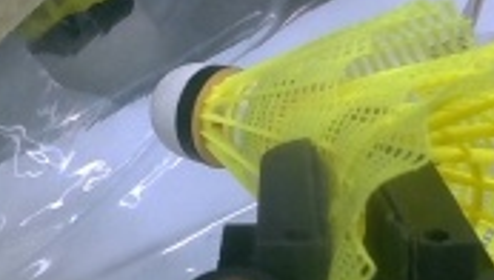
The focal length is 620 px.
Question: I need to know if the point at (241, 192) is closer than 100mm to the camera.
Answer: no

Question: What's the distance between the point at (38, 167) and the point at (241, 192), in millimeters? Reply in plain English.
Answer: Roughly 106mm in a straight line.

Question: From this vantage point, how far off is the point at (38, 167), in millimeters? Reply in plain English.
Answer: Around 320mm.

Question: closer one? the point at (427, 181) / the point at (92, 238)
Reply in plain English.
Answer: The point at (427, 181) is closest.

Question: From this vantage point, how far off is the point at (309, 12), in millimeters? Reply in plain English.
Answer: Around 384mm.

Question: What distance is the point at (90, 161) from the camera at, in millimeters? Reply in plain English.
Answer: Estimated at 319mm.

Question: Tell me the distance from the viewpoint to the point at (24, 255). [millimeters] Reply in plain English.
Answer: About 284mm.

